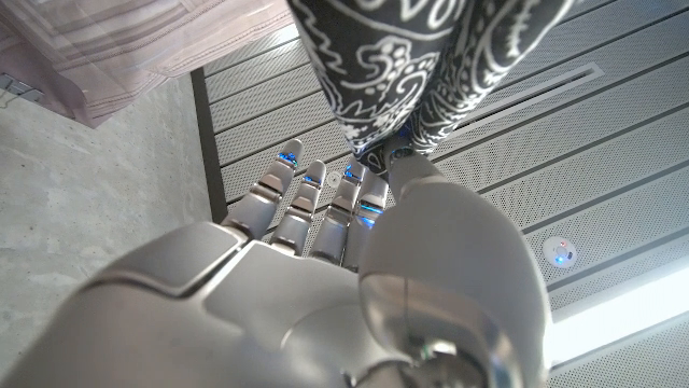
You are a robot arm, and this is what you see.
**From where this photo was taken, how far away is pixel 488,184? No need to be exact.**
approx. 103 centimetres

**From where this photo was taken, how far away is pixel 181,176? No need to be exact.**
approx. 101 centimetres

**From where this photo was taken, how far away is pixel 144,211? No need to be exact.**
approx. 77 centimetres

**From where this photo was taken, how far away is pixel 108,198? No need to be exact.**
approx. 67 centimetres

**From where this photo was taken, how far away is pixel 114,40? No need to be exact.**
approx. 38 centimetres

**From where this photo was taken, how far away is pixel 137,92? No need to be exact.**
approx. 46 centimetres

